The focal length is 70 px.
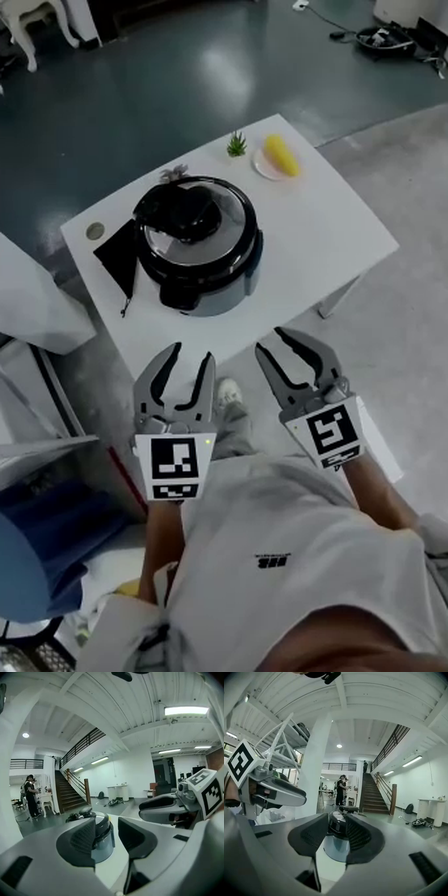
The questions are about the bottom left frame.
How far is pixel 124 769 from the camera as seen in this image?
3.397 meters

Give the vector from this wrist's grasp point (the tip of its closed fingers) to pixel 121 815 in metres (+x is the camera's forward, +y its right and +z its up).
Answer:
(1.714, 0.300, -0.860)

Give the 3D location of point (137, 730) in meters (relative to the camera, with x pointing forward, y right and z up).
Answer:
(1.684, 0.829, 1.665)

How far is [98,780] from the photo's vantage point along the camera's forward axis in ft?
14.056

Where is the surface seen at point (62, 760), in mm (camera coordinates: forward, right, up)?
(4921, -4528, 2239)

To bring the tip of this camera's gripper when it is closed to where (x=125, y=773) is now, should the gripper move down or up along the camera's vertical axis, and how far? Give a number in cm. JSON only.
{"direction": "up", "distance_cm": 60.9}

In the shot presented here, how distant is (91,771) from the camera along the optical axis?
4.606m

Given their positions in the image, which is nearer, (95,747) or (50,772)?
(50,772)

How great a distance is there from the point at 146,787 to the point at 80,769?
16.724 ft

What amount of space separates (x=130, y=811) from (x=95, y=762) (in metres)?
3.091

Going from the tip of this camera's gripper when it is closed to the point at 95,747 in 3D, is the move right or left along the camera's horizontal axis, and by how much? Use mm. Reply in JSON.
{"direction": "left", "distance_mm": 686}

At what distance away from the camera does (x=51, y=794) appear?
1.836 meters

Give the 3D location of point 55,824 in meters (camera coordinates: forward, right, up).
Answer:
(1.272, -1.524, -1.117)

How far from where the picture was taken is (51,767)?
1.792 meters

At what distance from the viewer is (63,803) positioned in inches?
92.88

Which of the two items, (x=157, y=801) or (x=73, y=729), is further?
(x=73, y=729)

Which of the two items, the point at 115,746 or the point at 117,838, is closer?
the point at 117,838

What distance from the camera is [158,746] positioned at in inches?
117.01

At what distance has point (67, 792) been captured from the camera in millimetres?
3085

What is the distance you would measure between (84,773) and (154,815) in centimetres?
545.1

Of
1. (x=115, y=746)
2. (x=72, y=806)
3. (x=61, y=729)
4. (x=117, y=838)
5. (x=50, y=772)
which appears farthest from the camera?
(x=61, y=729)

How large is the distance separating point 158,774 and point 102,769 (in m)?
5.549

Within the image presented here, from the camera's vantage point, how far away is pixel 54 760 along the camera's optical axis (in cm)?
184.1

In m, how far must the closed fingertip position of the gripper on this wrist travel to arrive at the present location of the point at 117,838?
0.495

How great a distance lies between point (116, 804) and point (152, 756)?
3879mm

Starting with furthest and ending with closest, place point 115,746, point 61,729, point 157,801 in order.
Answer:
point 61,729 > point 115,746 > point 157,801

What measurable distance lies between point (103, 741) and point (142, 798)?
3037 millimetres
